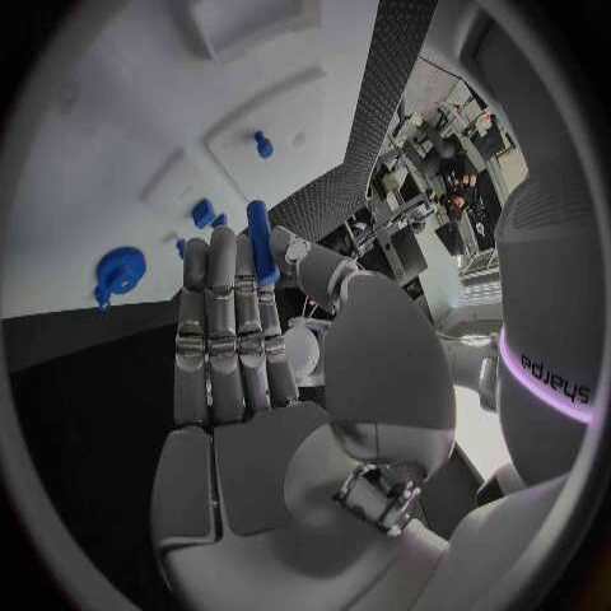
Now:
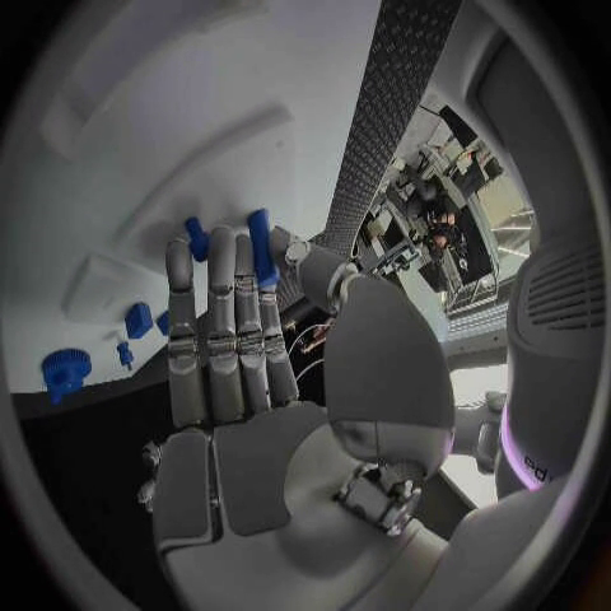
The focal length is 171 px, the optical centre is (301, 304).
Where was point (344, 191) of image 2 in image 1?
[359, 129]
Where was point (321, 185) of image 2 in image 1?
[341, 121]
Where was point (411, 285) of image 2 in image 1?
[427, 246]
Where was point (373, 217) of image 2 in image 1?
[389, 170]
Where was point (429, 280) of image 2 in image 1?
[445, 242]
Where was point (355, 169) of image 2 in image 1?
[367, 112]
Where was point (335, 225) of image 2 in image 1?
[352, 162]
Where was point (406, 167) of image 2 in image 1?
[424, 123]
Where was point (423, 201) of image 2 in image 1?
[441, 159]
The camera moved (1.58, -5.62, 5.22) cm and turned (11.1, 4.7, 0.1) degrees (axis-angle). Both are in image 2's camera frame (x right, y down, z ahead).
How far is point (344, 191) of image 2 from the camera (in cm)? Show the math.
Same point in image 1: (359, 129)
Lens distortion: too large to triangulate
Depth by eye ≈ 17.7 cm
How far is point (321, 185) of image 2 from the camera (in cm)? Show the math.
Same point in image 1: (341, 121)
Lens distortion: too large to triangulate
Depth by eye ≈ 14.1 cm
